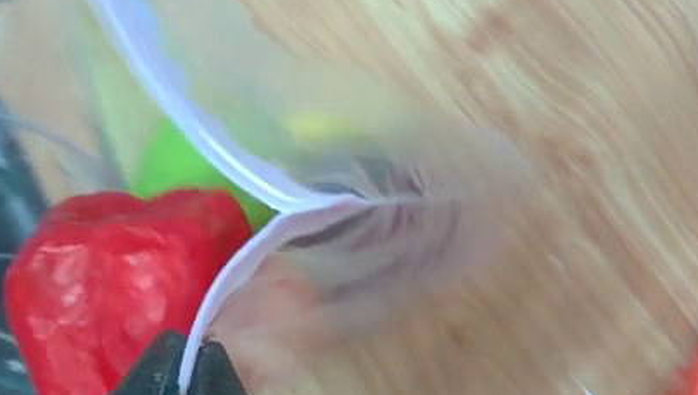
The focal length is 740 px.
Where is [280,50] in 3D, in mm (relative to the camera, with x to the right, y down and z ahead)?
(-44, -90, 465)

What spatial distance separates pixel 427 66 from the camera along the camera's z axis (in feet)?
1.477

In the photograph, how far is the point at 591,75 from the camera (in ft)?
1.431

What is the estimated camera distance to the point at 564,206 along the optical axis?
0.419 meters

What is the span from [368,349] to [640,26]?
0.747 feet

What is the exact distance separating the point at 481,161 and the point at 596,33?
93 millimetres

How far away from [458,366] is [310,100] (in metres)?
0.177

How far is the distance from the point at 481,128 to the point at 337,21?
4.31 inches

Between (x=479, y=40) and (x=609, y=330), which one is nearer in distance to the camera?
(x=609, y=330)

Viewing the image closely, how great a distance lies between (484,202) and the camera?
1.394 ft

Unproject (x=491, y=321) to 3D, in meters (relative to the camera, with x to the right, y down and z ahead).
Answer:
(0.074, 0.067, 0.407)

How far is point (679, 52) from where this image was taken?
1.422 ft

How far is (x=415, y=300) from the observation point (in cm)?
41.5

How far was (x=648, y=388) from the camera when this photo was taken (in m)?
0.389

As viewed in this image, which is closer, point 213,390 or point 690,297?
point 213,390

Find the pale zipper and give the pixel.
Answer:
(187, 112)

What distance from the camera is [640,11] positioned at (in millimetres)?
442
